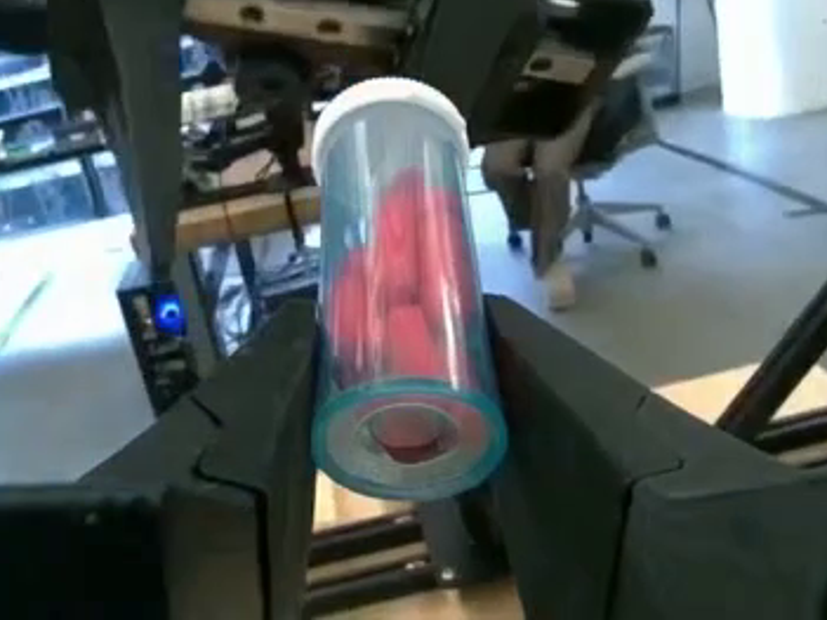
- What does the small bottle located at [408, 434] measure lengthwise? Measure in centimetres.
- 6.0 cm
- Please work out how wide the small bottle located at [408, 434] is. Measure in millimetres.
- 20 mm
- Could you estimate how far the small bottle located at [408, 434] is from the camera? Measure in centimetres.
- 8.7 cm
